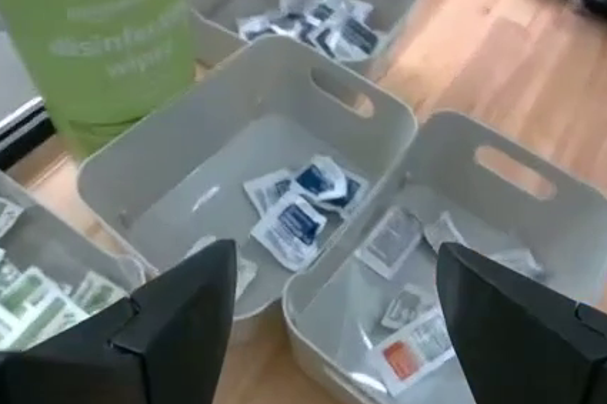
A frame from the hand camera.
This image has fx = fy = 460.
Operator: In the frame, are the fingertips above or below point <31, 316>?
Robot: Above.
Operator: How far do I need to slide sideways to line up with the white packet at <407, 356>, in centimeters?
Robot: 6.0 centimeters to the right.
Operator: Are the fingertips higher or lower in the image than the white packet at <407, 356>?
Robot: Higher.
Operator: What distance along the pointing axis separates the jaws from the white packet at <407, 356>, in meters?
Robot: 0.148 meters.
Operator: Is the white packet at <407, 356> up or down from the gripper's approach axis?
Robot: Down.
